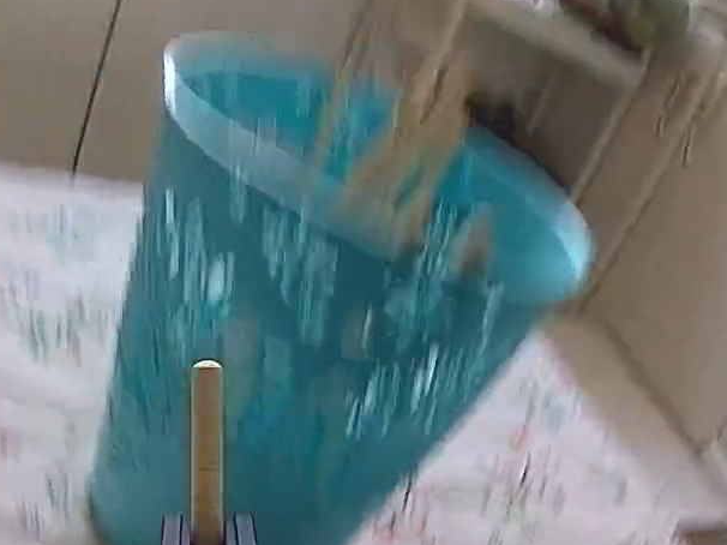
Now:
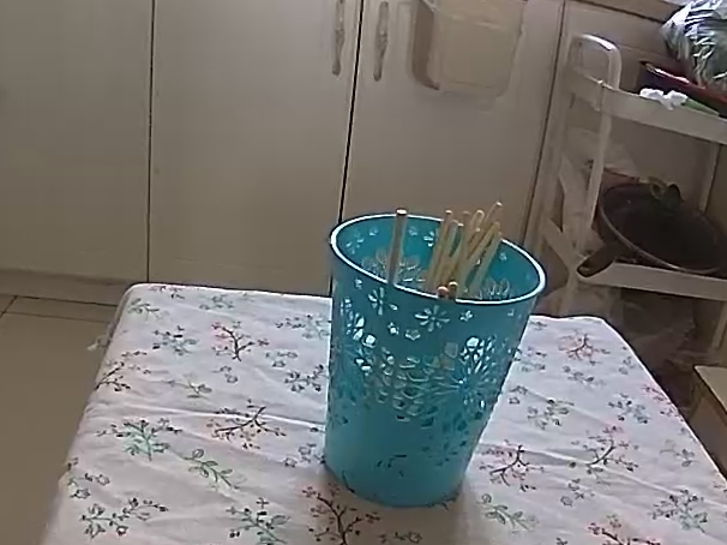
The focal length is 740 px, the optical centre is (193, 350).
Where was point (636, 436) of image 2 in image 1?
[551, 450]
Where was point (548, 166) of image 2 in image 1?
[363, 50]
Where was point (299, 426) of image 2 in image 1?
[43, 432]
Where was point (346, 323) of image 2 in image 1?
[182, 278]
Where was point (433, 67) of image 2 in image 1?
out of view
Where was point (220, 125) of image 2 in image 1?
out of view
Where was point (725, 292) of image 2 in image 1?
hidden
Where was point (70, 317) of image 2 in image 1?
out of view
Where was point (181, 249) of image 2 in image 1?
out of view
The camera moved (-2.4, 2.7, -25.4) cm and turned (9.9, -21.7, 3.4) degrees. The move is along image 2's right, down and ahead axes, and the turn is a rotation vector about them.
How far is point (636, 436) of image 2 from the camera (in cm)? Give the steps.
Match in image 1: (551, 450)
Lens distortion: too large to triangulate
Depth ≈ 52.5 cm
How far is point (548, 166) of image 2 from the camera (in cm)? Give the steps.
Match in image 1: (363, 50)
Lens distortion: too large to triangulate
Depth ≈ 123.2 cm
